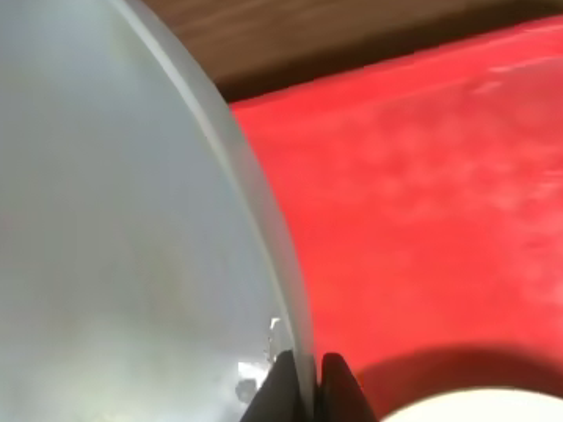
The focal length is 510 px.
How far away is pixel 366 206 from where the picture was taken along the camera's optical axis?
247 mm

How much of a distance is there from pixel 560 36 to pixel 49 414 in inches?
8.78

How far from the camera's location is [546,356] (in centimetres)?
24.1

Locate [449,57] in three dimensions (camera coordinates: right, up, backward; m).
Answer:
(0.072, 0.066, -0.211)

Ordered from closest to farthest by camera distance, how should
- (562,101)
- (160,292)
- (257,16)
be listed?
(160,292), (562,101), (257,16)

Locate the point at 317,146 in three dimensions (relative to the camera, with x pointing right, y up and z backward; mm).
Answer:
(18, 31, -246)

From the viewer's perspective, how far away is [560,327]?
0.774 ft

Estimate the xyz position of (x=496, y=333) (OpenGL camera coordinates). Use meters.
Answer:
(0.105, -0.060, -0.244)

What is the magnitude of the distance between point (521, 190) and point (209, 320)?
0.570ft

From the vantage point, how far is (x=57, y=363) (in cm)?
13.1

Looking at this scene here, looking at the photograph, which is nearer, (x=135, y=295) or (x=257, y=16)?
(x=135, y=295)

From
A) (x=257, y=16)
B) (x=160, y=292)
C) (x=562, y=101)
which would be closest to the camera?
(x=160, y=292)

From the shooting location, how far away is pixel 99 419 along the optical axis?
0.131 meters

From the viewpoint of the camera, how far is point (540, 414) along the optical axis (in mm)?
240

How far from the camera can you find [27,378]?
13.6cm

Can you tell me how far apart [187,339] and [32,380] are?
0.165 feet

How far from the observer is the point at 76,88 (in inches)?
4.13

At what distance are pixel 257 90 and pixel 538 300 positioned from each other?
16.8 cm

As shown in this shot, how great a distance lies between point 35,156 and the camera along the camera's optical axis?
11.5cm

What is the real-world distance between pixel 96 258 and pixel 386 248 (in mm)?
161

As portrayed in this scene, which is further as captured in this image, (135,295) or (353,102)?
(353,102)

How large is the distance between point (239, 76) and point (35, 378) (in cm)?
16.5

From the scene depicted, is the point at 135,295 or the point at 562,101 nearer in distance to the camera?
the point at 135,295
